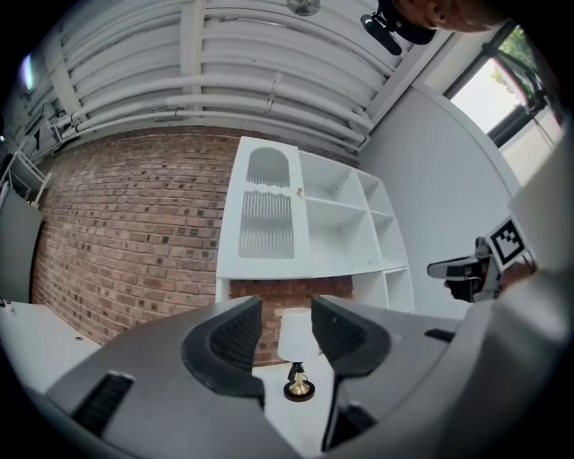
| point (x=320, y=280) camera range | 77.6 centimetres |
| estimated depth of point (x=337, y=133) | 115.2 centimetres |
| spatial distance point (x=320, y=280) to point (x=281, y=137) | 132.9 centimetres |
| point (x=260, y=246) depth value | 42.8 centimetres |
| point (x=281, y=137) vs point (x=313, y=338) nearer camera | point (x=313, y=338) |
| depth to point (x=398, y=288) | 65.3 centimetres |
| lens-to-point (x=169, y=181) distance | 72.2 centimetres |
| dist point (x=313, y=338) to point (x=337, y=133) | 161.9 centimetres |
